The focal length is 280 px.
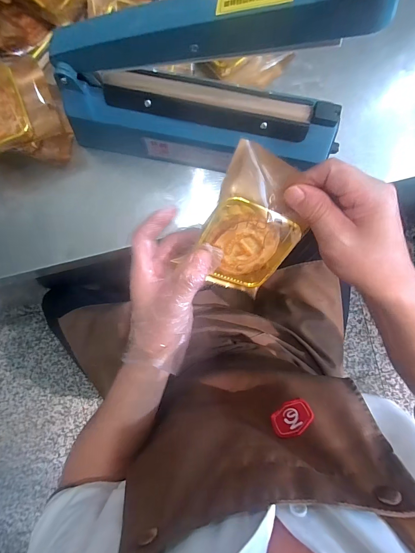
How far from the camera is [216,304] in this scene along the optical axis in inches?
26.69

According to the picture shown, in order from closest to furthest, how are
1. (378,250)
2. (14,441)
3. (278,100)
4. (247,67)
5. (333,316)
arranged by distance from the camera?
(378,250)
(278,100)
(247,67)
(333,316)
(14,441)

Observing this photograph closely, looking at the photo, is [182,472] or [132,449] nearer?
[182,472]

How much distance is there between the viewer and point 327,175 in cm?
23.4

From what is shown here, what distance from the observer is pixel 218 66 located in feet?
1.132

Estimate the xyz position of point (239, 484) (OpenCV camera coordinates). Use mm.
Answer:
(23, 152, 196)

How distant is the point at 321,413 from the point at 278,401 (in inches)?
1.76

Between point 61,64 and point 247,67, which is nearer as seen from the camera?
point 61,64

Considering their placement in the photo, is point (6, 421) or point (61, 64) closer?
point (61, 64)

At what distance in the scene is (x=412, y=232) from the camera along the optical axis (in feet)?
3.577

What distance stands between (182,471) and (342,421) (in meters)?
0.150

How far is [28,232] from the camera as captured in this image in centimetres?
36.1

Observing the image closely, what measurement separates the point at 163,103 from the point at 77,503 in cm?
42.0

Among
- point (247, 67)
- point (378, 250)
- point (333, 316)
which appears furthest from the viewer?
point (333, 316)

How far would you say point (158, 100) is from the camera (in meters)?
0.291

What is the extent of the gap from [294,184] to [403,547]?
262 mm

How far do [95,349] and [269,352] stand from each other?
1.204 ft

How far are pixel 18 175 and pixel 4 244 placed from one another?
96 mm

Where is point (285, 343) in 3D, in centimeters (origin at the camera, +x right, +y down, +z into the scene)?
(14.8, 13.0, 52.7)

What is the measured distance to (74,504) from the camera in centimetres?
27.0

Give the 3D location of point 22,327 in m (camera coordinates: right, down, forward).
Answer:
(-0.761, 0.214, 1.108)

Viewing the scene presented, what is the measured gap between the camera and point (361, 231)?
0.232m

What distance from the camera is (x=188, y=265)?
25.9 cm
